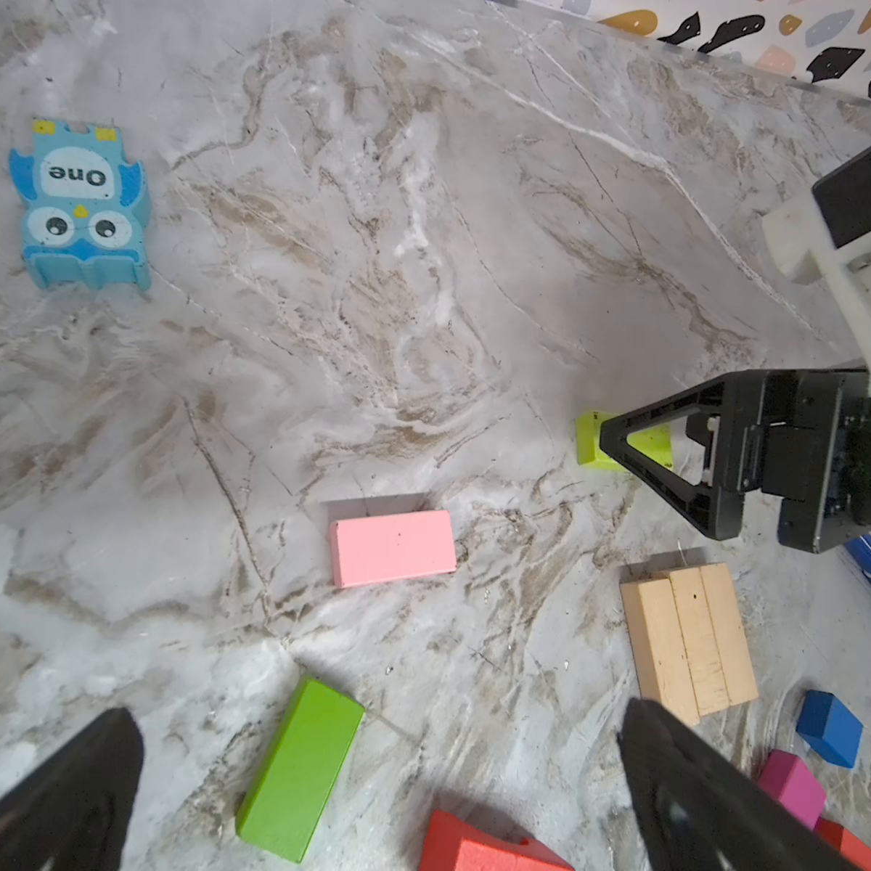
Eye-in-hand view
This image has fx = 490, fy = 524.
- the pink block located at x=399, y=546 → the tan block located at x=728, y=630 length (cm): 21.5
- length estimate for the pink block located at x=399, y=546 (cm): 6.2
